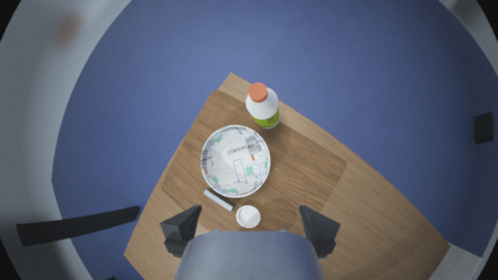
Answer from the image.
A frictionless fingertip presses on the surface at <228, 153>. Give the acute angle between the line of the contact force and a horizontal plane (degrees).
90 deg
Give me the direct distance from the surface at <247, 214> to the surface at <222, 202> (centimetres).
6.8cm
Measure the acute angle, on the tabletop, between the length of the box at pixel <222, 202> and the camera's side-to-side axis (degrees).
29 deg
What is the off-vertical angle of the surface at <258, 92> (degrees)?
90 deg
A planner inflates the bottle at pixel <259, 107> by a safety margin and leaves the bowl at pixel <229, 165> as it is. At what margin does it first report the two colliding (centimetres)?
2.0cm
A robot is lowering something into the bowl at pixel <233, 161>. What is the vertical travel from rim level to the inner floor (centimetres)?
4.2cm
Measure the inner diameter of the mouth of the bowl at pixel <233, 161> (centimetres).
15.2cm
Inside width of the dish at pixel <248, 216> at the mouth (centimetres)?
5.0cm
